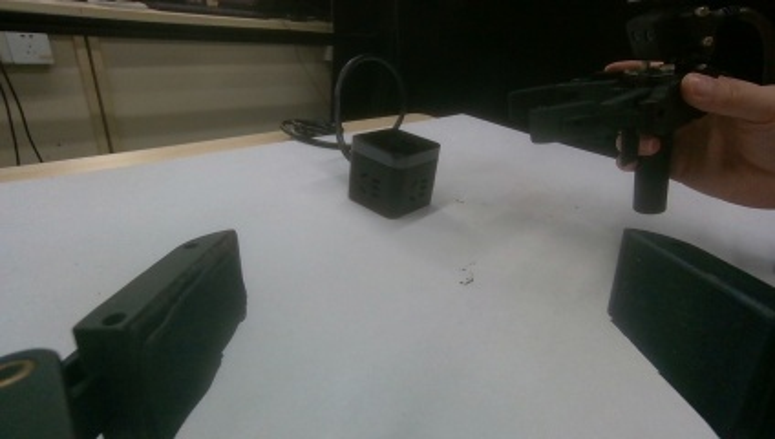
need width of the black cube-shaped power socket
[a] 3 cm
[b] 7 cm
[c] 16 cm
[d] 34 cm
[b] 7 cm
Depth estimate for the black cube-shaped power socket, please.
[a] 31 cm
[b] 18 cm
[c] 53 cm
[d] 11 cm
[a] 31 cm
